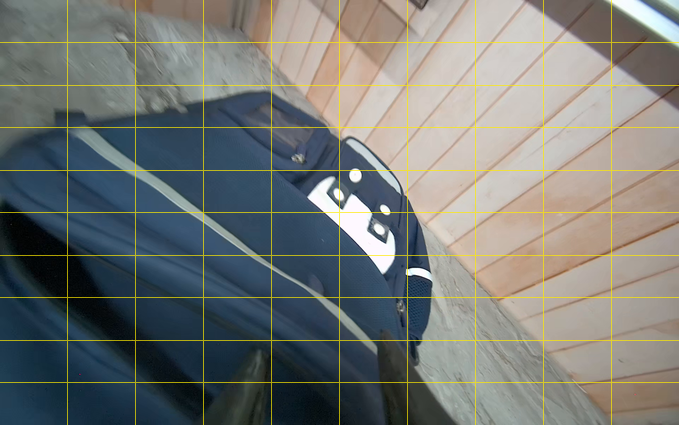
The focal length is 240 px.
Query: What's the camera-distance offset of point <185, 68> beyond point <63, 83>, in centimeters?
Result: 14 centimeters.
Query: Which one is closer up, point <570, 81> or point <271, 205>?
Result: Point <271, 205>.
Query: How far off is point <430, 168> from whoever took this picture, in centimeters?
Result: 50 centimeters.
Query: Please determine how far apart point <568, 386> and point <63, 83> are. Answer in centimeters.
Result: 88 centimeters.
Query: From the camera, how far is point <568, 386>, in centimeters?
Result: 41 centimeters.
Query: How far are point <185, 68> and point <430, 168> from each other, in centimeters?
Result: 52 centimeters.
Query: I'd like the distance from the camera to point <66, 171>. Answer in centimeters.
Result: 11 centimeters.
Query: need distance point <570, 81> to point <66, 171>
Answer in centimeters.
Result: 57 centimeters.
